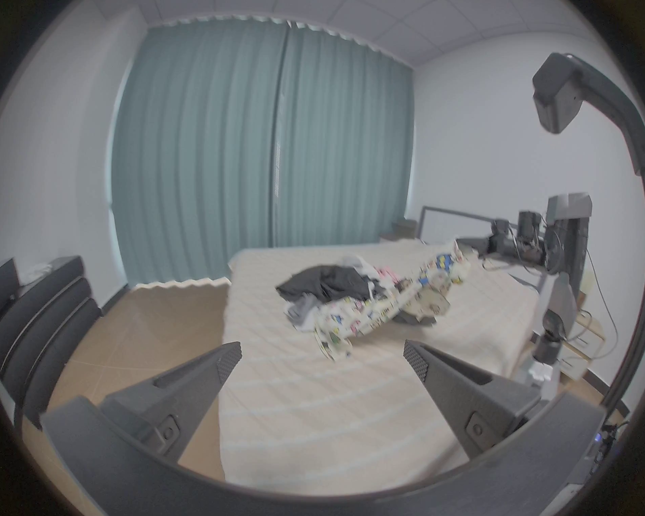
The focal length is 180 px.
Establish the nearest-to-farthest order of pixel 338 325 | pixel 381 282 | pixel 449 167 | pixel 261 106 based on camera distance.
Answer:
pixel 338 325, pixel 381 282, pixel 261 106, pixel 449 167

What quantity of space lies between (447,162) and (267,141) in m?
1.877

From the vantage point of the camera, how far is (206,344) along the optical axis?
0.896m

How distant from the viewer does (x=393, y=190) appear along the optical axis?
202.2 centimetres

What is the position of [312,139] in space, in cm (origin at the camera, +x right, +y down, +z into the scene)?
(-9.3, -112.1, 146.6)

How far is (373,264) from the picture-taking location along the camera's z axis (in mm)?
1204

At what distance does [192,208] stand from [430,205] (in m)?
2.498

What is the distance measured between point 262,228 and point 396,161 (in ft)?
5.781

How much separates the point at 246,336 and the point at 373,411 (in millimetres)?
419

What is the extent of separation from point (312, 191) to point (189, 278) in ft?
5.024

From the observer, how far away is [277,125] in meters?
1.305

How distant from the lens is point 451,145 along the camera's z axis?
1.434 m

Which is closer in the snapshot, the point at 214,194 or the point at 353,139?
the point at 214,194

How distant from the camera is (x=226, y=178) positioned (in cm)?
131.9

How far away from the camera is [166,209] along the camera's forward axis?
3.945ft

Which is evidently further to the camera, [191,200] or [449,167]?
[449,167]

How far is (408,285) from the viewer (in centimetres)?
40.2

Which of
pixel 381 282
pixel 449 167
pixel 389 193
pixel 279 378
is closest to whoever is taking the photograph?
pixel 279 378

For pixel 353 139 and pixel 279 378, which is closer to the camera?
pixel 279 378

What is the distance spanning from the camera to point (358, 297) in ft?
2.191

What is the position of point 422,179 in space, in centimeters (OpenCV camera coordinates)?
(124.2, -97.4, 189.2)

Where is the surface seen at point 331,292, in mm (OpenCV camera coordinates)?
(34, 131, 666)

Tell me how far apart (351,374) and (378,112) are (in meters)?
2.376
